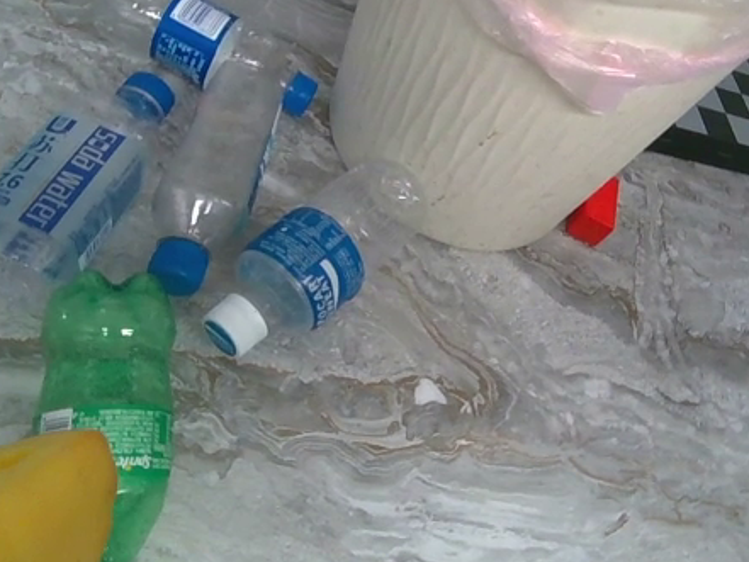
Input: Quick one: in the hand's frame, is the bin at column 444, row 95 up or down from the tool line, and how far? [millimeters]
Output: 34 mm down
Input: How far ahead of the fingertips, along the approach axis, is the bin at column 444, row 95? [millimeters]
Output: 316 mm
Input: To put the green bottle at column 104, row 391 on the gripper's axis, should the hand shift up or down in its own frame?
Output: Down
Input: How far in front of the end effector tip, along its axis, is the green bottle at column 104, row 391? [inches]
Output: 6.5 in
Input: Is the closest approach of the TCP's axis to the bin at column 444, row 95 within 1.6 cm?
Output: No
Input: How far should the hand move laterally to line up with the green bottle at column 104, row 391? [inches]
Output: 6.0 in to the left
